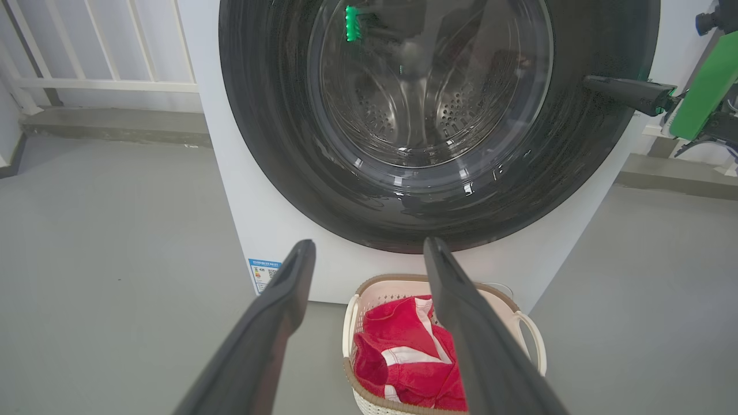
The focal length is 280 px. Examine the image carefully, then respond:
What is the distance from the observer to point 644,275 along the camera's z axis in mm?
880

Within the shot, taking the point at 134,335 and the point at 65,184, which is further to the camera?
the point at 65,184

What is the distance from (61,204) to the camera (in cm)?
76.1

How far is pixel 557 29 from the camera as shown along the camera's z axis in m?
0.31

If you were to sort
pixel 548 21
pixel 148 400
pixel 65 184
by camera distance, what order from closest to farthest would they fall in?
pixel 548 21, pixel 148 400, pixel 65 184

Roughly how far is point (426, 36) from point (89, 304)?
795mm

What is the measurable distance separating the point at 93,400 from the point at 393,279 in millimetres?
539

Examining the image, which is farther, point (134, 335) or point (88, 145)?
point (88, 145)

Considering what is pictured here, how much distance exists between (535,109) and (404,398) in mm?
462

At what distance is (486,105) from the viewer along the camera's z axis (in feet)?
1.28

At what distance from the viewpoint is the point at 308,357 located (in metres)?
0.54

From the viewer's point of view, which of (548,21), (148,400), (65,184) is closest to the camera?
(548,21)

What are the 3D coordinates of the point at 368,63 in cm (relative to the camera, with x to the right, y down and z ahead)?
(-0.2, -21.2, 37.0)

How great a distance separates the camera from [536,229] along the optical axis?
445 mm

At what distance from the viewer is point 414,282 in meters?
0.55

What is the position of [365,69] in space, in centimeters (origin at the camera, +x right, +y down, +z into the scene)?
(-0.6, -20.6, 37.4)

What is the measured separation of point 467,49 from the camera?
0.35m

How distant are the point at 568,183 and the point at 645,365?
0.58m

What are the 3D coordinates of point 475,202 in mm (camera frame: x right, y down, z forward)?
(167, -30, 444)

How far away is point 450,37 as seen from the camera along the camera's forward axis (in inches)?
13.72

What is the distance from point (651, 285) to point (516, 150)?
86.4 cm

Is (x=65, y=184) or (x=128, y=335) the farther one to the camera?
(x=65, y=184)

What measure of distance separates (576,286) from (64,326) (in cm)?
122.4
